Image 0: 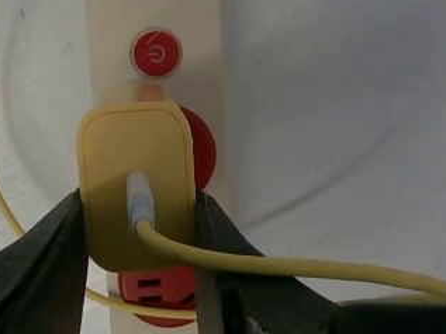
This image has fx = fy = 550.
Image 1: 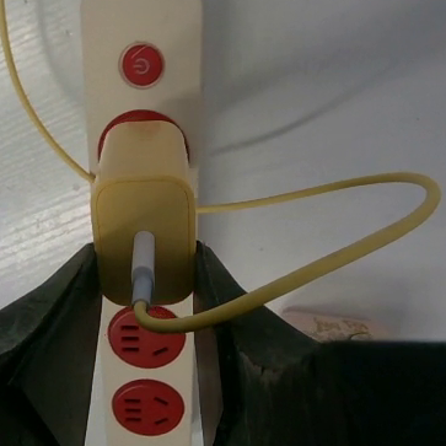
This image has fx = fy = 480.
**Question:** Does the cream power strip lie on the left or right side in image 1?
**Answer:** left

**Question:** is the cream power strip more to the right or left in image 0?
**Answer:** left

